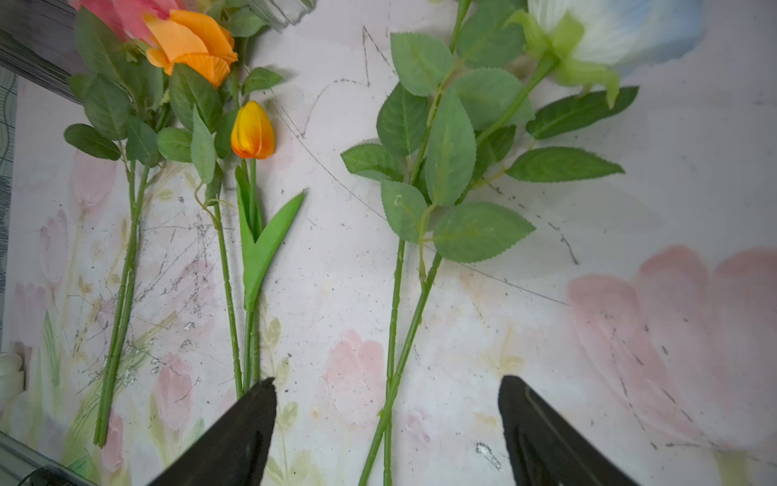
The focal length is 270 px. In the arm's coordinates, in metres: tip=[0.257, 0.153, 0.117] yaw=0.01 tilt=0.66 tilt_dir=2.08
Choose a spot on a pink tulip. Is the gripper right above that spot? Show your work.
Pink tulip: pixel (678, 333)
Spot straight below the gripper: (438, 330)
Offset right in the picture ≈ 0.131 m
Offset up in the picture ≈ 0.009 m
Picture right, in the arm's axes = (cos(yaw), sin(yaw)) = (cos(0.01), sin(0.01)) = (1.000, 0.010)
Picture up, in the arm's axes = (-sin(yaw), cos(yaw)) = (-0.010, 1.000)
Move = offset right × picture right + offset up × picture up = 0.131 × (1.000, 0.010) + 0.009 × (-0.010, 1.000) = (0.131, 0.010) m
New position = tip + move = (0.257, 0.153) + (0.131, 0.010) = (0.388, 0.163) m
Distance to move = √(0.131² + 0.010²) = 0.131 m
Lined up (within 0.02 m)? 0.131 ≥ 0.02, so no
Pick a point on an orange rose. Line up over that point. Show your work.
Orange rose: pixel (195, 43)
Spot straight below the gripper: (438, 330)
Offset right in the picture ≈ -0.193 m
Offset up in the picture ≈ 0.216 m
Picture right, in the arm's axes = (cos(yaw), sin(yaw)) = (cos(0.01), sin(0.01)) = (1.000, 0.010)
Picture up, in the arm's axes = (-sin(yaw), cos(yaw)) = (-0.010, 1.000)
Move = offset right × picture right + offset up × picture up = -0.193 × (1.000, 0.010) + 0.216 × (-0.010, 1.000) = (-0.195, 0.214) m
New position = tip + move = (0.257, 0.153) + (-0.195, 0.214) = (0.062, 0.367) m
Distance to move = √((-0.195)² + 0.214²) = 0.290 m
Lined up before moving (within 0.02 m)? 0.290 ≥ 0.02, so no
